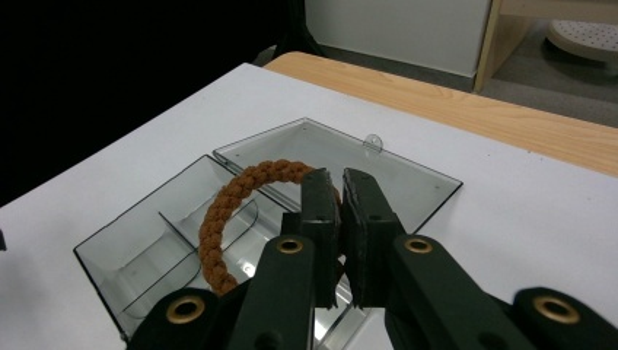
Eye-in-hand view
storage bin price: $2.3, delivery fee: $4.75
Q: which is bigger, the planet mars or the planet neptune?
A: neptune
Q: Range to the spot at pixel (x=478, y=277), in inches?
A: About 8.3 in.
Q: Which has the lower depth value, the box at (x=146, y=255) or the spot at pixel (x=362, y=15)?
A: The box at (x=146, y=255).
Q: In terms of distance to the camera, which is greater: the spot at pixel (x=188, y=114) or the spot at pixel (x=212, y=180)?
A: The spot at pixel (x=188, y=114).
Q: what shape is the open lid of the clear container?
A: it's rectangular.
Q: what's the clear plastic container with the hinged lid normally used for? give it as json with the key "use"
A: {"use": "storing and organizing small items"}
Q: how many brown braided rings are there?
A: there is one brown braided ring.
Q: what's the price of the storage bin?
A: the storage bin costs $2.3.
